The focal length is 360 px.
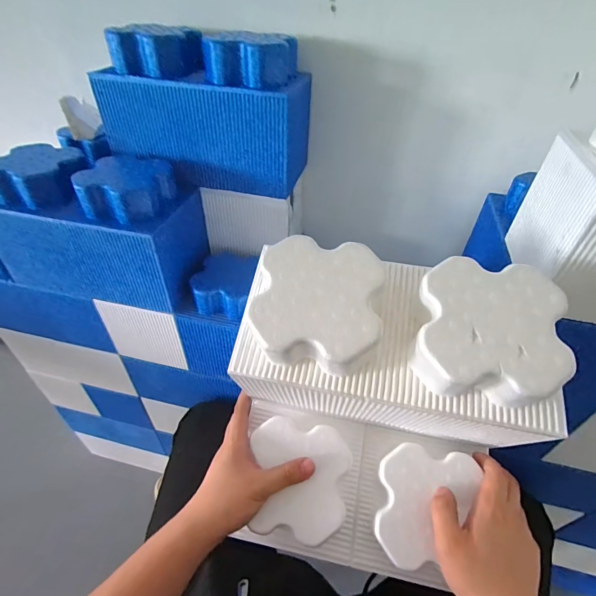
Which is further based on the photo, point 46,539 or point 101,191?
point 46,539

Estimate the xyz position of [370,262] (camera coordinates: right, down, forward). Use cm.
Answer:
(6.7, -3.3, 32.6)

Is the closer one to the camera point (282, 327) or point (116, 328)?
point (282, 327)

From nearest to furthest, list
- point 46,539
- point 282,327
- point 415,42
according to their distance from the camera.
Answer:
1. point 282,327
2. point 415,42
3. point 46,539

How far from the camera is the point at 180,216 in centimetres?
55.8

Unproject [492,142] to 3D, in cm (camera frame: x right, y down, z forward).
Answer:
(31.9, -25.4, 58.4)

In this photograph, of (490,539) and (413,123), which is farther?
(413,123)

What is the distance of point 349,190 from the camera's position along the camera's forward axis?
71.2 centimetres

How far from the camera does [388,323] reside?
35.5 centimetres

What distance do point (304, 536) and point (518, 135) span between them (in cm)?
63.4

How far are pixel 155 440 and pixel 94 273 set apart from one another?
55.5 cm

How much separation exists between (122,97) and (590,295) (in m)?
0.662

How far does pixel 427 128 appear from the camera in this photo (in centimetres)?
61.4

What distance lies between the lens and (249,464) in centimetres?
38.0

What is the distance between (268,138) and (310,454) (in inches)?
16.83

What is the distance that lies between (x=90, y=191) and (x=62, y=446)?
1.172 metres

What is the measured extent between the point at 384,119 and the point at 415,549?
62.5cm

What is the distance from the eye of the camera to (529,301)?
302 millimetres

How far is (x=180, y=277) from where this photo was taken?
0.578 metres

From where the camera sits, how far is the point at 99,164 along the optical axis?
546mm

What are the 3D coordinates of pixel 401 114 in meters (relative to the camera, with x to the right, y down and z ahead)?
(0.178, -0.315, 0.612)

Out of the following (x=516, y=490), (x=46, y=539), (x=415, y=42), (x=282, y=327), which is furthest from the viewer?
(x=46, y=539)

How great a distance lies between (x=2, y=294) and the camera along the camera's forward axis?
2.255 feet
